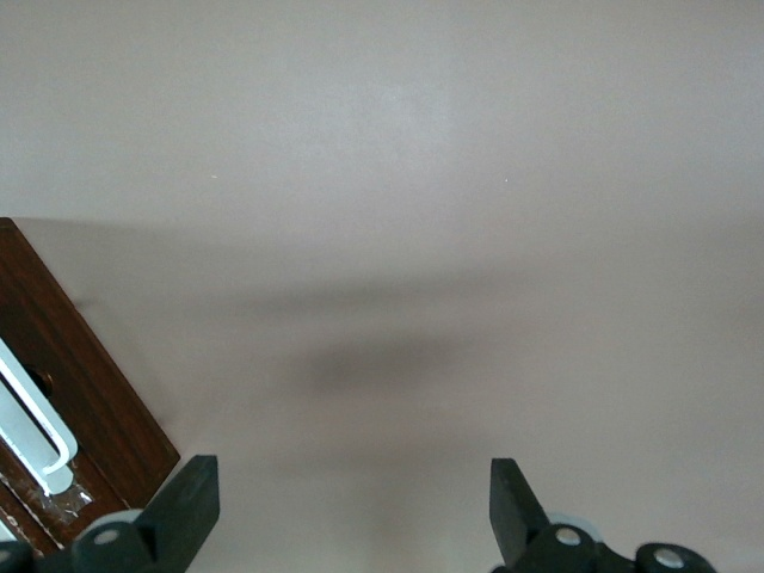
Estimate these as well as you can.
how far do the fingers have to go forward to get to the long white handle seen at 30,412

About 8.4 in.

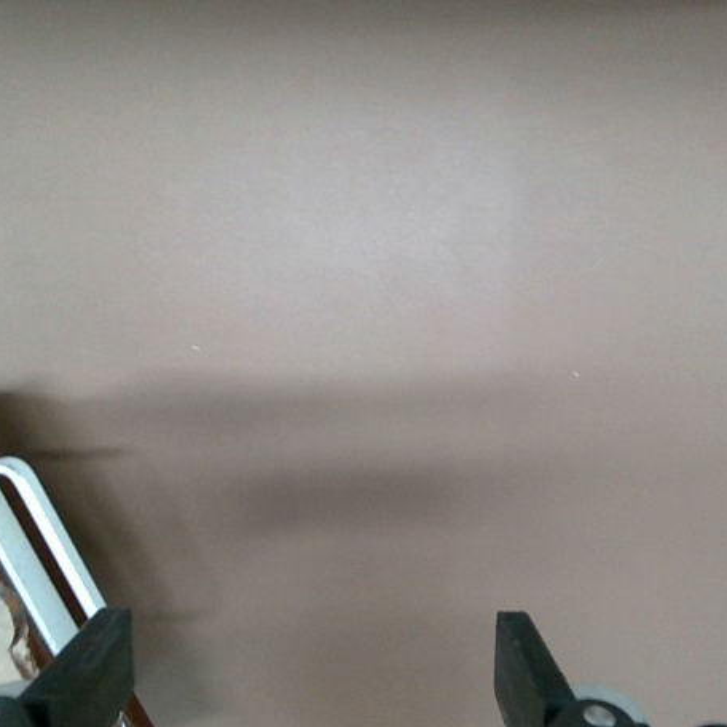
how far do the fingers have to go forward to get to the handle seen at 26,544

About 8.5 in.

